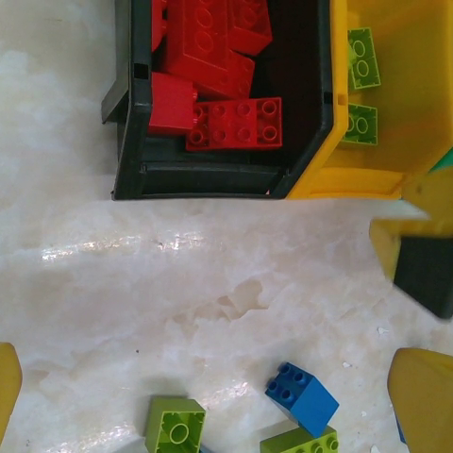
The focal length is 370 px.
<question>is the black bin near (x=127, y=142) on the gripper's right side
Yes or no?</question>
<answer>no</answer>
<question>In the wrist camera image, does the gripper need to move up or down to point straight at the black bin near (x=127, y=142)?</question>
<answer>up</answer>
<question>How far does the arm still need to advance before the fingertips are even with the black bin near (x=127, y=142) (cm)? No need to be exact.</question>
<answer>11cm</answer>
